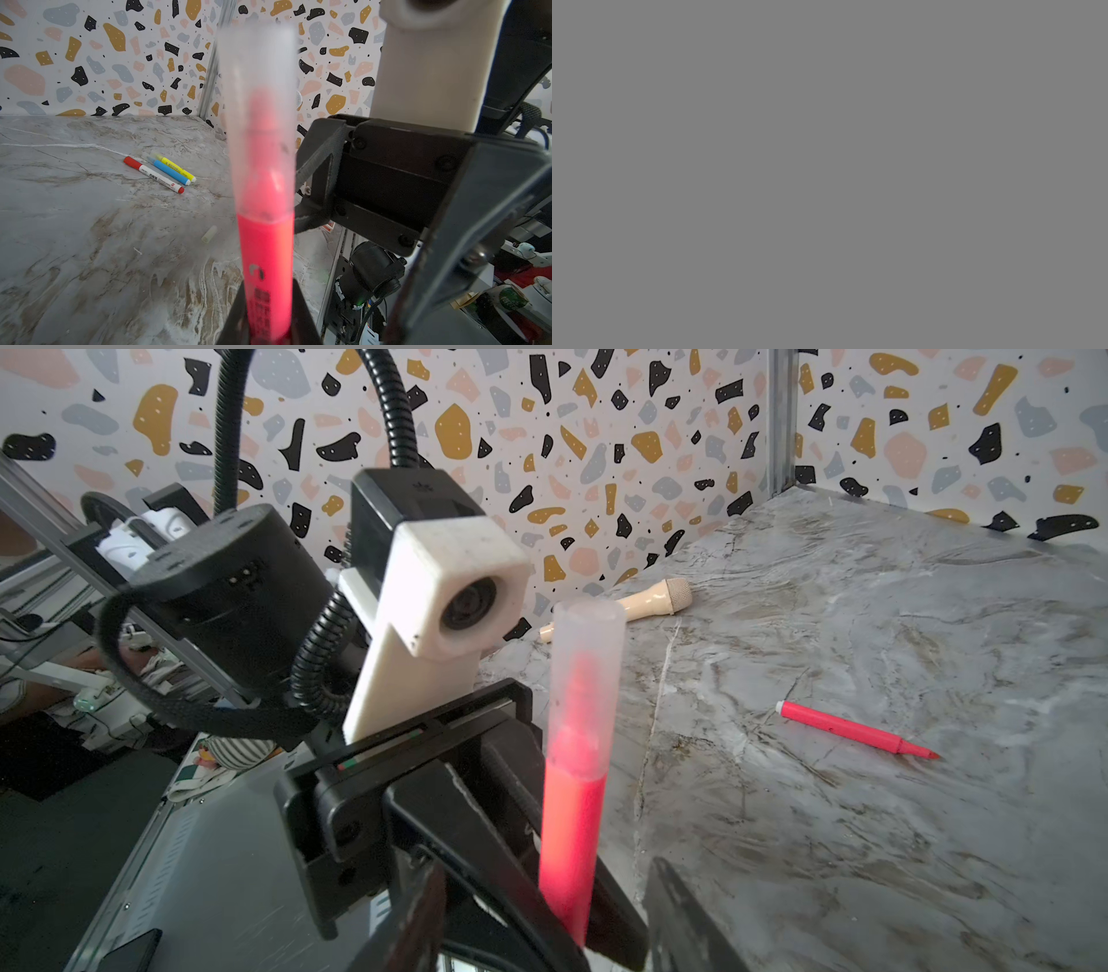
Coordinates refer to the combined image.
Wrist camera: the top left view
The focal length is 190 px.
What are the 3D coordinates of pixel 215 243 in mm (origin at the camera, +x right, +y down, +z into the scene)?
(-116, 122, 389)

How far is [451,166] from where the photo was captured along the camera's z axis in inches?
3.54

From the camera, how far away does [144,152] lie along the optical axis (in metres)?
0.48

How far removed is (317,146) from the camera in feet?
0.35

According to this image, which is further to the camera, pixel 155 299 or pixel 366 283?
pixel 366 283

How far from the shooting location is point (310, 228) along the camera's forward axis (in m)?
0.13

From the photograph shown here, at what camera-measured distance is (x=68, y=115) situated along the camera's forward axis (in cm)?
50.1

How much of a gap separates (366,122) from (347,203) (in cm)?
5.0

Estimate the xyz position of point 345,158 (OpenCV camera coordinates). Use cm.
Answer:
(4.7, -1.2, 12.6)

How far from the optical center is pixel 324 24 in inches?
23.20

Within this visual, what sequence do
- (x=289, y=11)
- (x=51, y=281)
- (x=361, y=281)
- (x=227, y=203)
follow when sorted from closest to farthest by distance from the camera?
1. (x=51, y=281)
2. (x=361, y=281)
3. (x=227, y=203)
4. (x=289, y=11)

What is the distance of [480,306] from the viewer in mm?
636

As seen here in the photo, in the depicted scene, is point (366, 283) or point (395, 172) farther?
point (366, 283)

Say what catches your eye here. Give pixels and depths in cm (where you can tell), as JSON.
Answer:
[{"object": "small pale cap", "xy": [209, 234], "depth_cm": 39.2}, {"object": "clear frosted pen cap", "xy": [258, 90]}]

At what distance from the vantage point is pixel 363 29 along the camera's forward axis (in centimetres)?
56.0

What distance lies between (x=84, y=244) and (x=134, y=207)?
9.2 cm

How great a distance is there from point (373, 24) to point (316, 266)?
63.9 cm

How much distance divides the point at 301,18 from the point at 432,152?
68.7 centimetres
